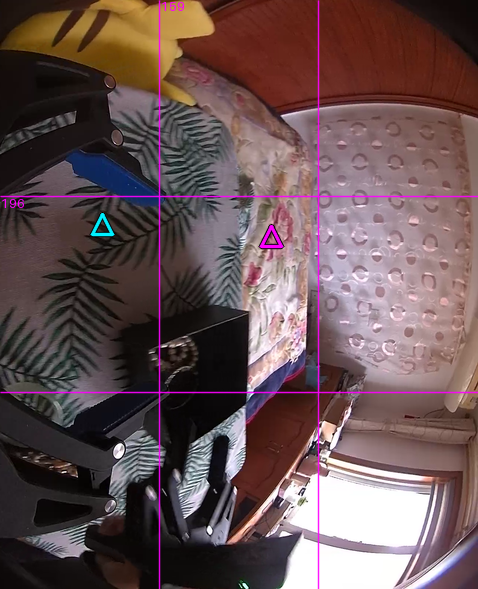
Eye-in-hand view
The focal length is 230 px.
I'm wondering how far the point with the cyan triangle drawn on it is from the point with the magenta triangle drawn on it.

It comes to 83.9 centimetres.

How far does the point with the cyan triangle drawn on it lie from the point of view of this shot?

Somewhere near 16.6 centimetres.

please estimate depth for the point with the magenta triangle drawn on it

Estimated at 92.9 centimetres.

